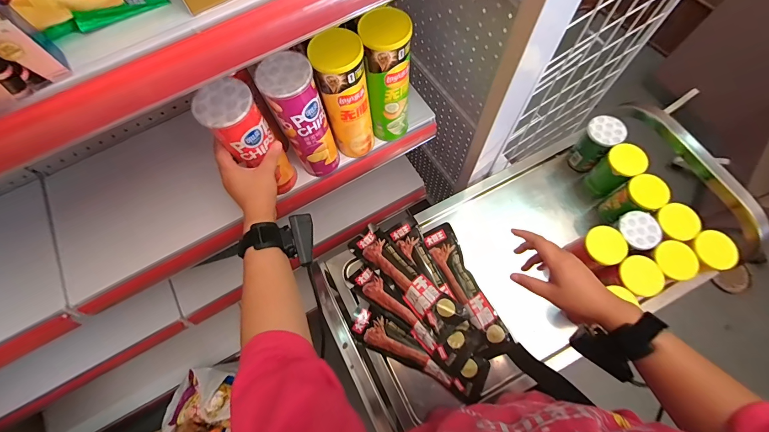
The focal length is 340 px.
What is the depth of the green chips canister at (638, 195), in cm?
68.0
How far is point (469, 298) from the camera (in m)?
0.67
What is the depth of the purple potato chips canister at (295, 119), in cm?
51.2
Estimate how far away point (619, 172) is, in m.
0.67
